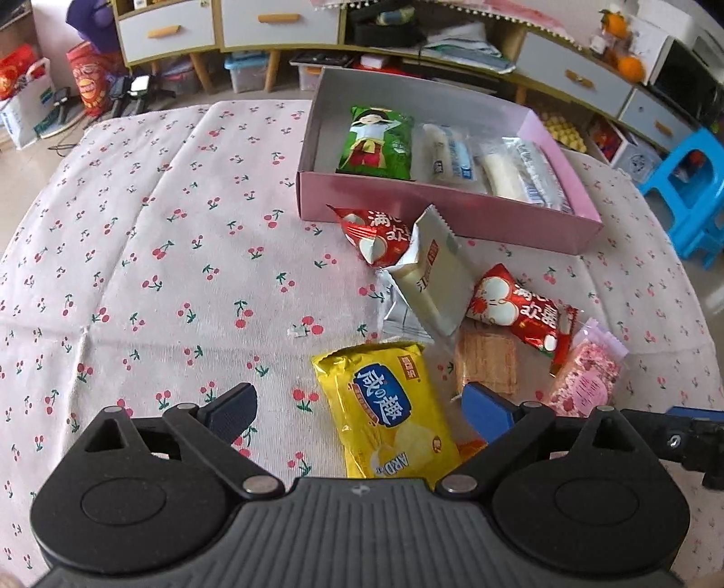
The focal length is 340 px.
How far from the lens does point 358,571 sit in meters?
0.04

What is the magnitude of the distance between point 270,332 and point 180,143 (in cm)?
23.6

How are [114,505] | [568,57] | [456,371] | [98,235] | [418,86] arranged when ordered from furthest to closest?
[568,57] > [418,86] > [98,235] > [456,371] > [114,505]

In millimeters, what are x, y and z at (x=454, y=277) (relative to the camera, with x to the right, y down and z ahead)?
(57, -18, 196)

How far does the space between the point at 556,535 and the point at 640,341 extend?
0.903 feet

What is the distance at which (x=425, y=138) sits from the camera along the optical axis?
0.27 m

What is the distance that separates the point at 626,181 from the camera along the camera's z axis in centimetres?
33.5

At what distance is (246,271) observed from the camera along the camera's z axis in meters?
0.21

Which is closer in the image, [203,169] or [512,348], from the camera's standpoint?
[512,348]

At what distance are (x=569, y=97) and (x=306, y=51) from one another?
2.854 feet

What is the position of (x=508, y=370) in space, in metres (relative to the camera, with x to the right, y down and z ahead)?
(0.083, 0.035, 0.173)

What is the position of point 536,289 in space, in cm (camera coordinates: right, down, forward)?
(13.5, -1.4, 23.0)

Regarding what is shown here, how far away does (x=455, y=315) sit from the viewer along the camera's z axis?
0.584ft

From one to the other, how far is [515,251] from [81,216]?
1.256 feet

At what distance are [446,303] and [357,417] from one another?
3.01 inches

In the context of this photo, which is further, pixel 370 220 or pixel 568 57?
pixel 568 57

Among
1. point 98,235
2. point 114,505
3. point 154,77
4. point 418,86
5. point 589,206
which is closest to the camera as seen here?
point 114,505

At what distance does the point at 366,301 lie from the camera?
0.20 metres

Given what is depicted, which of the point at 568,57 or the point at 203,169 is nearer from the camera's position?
the point at 203,169

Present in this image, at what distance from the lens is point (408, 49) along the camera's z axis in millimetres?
759

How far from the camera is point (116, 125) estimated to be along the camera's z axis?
29.4 cm

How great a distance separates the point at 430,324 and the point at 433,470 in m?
0.07

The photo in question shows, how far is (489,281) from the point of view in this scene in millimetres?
211
